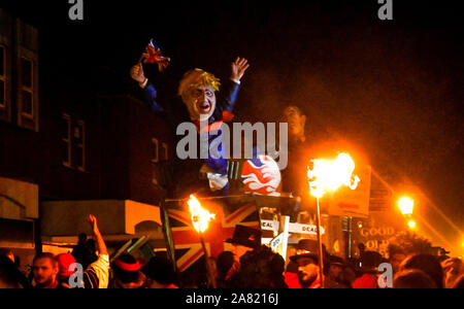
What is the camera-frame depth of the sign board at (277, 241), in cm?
1343.8
